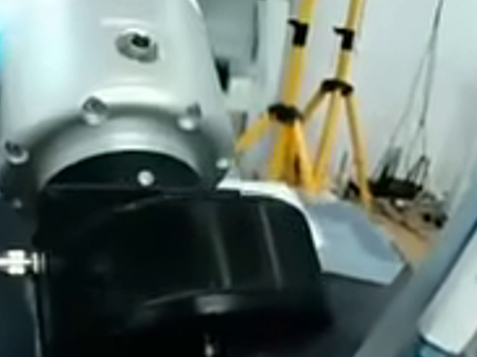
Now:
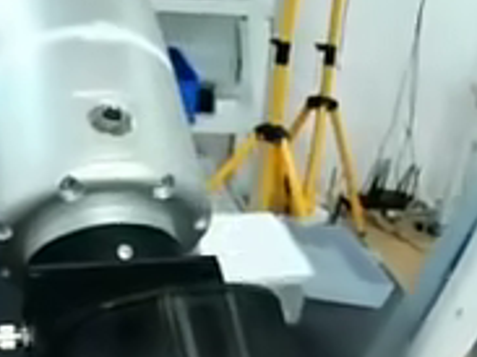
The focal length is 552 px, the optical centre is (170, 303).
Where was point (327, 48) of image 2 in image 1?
[345, 32]
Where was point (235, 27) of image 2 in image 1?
[254, 5]
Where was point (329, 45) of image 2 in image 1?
[347, 30]
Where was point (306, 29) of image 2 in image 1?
[325, 12]
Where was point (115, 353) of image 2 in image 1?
[138, 257]
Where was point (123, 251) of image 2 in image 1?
[144, 177]
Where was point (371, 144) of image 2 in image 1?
[382, 133]
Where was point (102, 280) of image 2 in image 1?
[124, 200]
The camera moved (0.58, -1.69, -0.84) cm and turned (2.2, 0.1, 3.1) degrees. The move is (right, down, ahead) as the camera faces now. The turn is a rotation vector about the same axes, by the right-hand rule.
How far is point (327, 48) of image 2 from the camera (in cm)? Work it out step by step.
Match in image 1: (345, 32)
Lens distortion: too large to triangulate
Depth by eye ~ 172.7 cm
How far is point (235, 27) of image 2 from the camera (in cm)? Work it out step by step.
Match in image 1: (254, 5)
Lens distortion: too large to triangulate
Depth by eye ~ 208.9 cm
